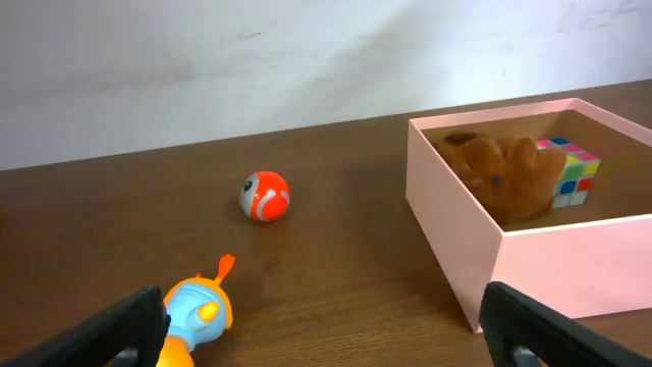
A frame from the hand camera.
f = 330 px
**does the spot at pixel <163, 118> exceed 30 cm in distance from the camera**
Yes

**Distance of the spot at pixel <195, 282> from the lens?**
26.3 cm

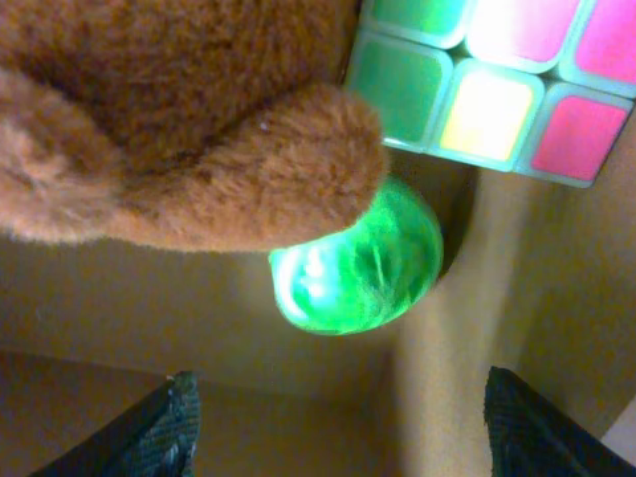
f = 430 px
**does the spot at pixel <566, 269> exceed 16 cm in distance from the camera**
No

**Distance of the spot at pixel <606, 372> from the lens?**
7.4 cm

